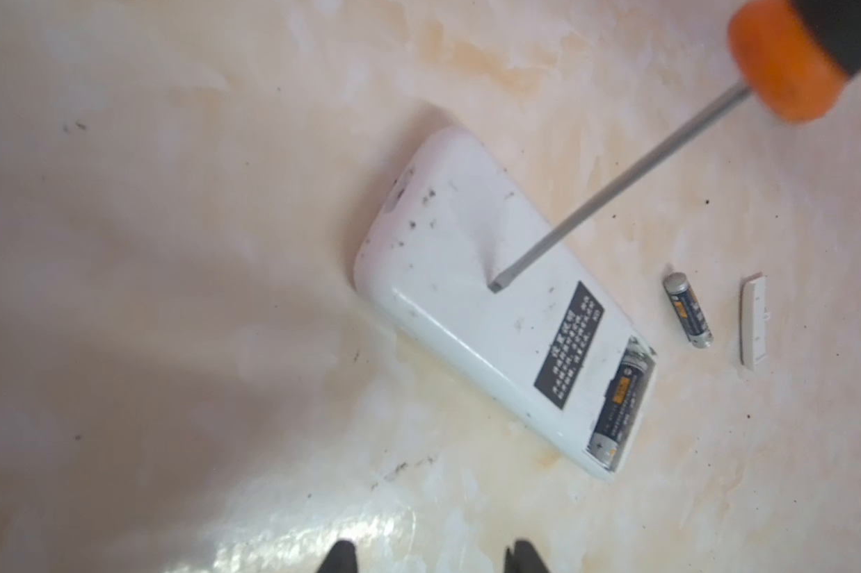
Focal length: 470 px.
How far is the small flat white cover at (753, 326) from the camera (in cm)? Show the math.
Physical size ~ 5.1 cm
Opposite edges: (753, 274), (753, 368)
Size in pixels = 368 - 274 = 94 px
Depth = focal length * physical size / size in pixels = 470 * 5.1 / 94 = 25.5 cm
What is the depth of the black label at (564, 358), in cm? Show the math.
Physical size ~ 3.6 cm
Opposite edges: (548, 397), (593, 295)
Size in pixels = sqrt((593 - 548)**2 + (397 - 295)**2) = 111 px
Depth = focal length * physical size / size in pixels = 470 * 3.6 / 111 = 15.2 cm
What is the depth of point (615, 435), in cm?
17.2
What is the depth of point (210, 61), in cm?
10.3
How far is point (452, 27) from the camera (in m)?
0.140
